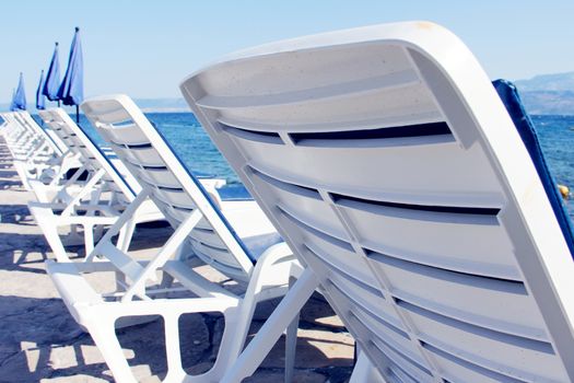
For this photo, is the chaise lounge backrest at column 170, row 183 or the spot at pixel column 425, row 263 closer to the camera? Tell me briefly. Going with the spot at pixel column 425, row 263.
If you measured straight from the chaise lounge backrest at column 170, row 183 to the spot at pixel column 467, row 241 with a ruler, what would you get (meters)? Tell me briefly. Best guess: 1.59 m.
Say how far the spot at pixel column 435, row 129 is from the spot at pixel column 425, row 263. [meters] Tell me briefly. 0.34 m or so.
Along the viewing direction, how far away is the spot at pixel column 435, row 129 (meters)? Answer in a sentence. Its depth is about 2.26 m.
